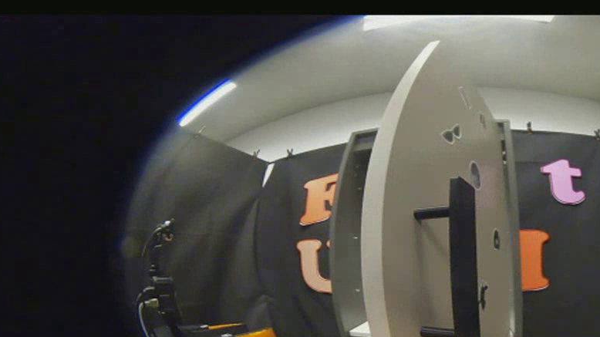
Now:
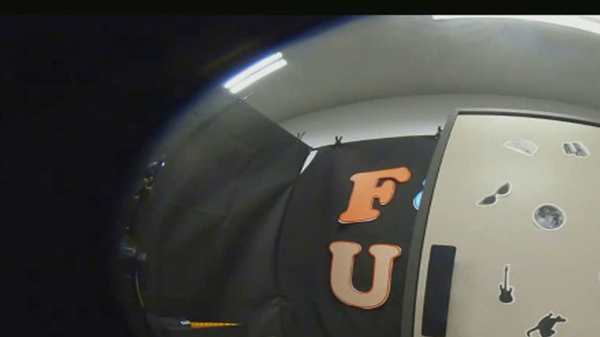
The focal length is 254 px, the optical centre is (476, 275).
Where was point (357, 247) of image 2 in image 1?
[318, 243]
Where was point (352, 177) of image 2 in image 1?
[306, 185]
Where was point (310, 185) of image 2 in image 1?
[272, 196]
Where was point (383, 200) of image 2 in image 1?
[332, 202]
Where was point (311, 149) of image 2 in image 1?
[268, 164]
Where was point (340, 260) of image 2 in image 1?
[307, 256]
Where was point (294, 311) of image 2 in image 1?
[277, 305]
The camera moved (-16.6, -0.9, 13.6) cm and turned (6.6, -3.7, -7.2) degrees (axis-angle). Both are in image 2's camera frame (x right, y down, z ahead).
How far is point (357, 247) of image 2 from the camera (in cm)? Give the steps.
Match in image 1: (318, 243)
Lens distortion: too large to triangulate
Depth: about 89.6 cm
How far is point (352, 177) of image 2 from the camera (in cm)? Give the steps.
Match in image 1: (306, 185)
Lens distortion: too large to triangulate
Depth: about 91.8 cm
